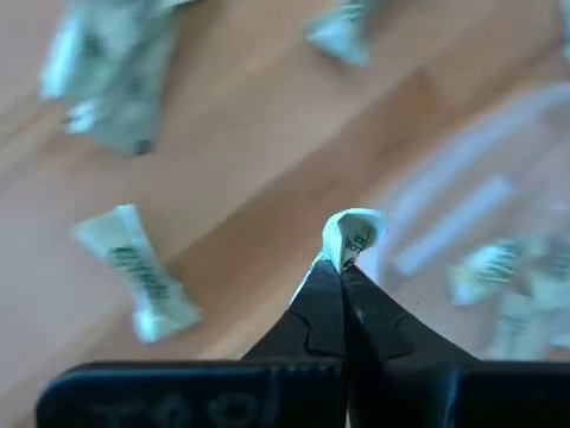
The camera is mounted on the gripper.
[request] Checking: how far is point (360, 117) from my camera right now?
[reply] 0.191 meters.
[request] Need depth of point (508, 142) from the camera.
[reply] 0.213 meters.
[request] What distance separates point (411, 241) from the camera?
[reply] 0.204 meters.
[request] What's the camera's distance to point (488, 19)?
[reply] 0.203 meters.
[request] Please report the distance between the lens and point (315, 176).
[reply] 0.189 meters.
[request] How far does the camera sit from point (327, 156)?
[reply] 0.190 meters.
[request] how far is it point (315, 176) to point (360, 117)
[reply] 0.038 meters.
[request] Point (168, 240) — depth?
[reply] 0.177 meters.
